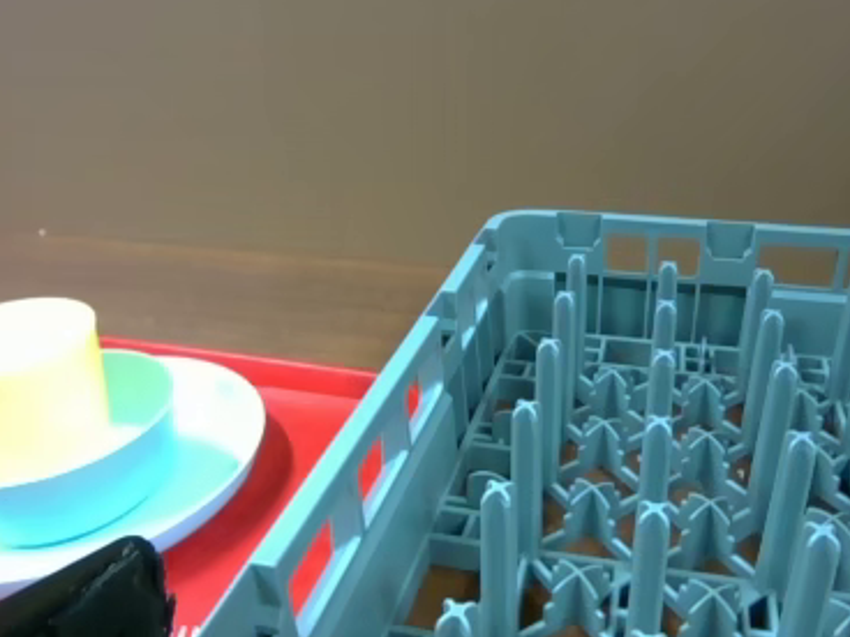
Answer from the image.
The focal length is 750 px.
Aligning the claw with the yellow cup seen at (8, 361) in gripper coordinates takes 9.0 inches to the left and 3.5 inches down.
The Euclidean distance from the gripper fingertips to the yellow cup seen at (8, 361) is 12.8 inches.
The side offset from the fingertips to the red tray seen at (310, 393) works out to 5.3 inches to the left.
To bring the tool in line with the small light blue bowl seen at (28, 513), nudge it left.
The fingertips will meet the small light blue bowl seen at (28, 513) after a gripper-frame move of 8.4 inches to the left, 5.7 inches down and 7.0 inches forward.
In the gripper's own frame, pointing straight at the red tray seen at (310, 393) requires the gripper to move down.
